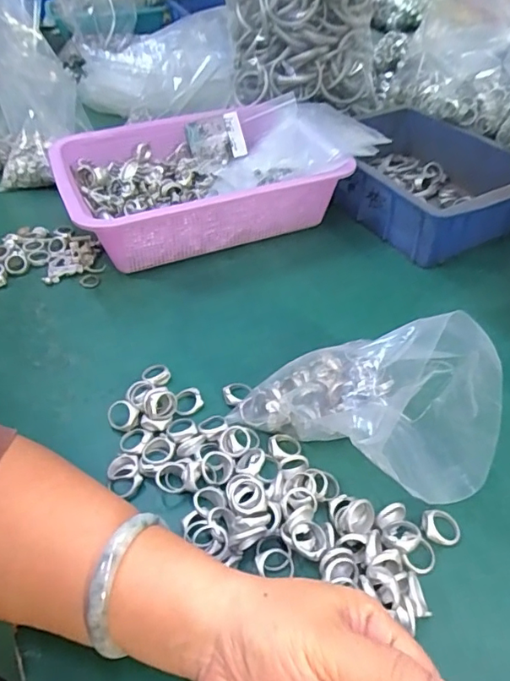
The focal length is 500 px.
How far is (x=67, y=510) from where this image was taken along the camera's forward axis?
264mm

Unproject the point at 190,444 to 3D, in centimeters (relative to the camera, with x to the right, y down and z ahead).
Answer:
(-4.7, 7.5, 36.1)

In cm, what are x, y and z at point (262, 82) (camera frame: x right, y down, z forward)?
(1.0, -35.1, 67.8)

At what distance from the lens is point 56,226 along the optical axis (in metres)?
0.568

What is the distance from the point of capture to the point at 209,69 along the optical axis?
71.2cm

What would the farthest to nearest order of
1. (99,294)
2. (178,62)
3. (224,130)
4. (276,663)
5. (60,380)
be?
(178,62)
(224,130)
(99,294)
(60,380)
(276,663)

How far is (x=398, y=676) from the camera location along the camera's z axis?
187 millimetres

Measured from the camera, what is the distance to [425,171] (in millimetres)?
635

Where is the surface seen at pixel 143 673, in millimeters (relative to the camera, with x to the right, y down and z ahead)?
(-60, 180, 269)

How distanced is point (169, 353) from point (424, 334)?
238mm

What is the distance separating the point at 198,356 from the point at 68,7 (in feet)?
3.095

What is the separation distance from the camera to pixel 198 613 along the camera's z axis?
22.2cm

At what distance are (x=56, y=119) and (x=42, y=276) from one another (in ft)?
0.874

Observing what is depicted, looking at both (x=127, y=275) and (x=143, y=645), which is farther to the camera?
(x=127, y=275)

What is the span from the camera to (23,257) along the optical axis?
53.1 centimetres

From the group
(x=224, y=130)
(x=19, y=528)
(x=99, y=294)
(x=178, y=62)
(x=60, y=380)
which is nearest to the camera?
(x=19, y=528)

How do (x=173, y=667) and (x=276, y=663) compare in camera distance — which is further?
(x=173, y=667)

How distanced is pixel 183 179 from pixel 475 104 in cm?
37.4

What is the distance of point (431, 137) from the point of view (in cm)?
69.1

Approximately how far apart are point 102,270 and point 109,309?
0.217 ft

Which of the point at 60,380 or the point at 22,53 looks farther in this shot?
the point at 22,53

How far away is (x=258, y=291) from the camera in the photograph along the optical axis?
50.4cm

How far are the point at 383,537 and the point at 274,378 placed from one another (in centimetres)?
13.6
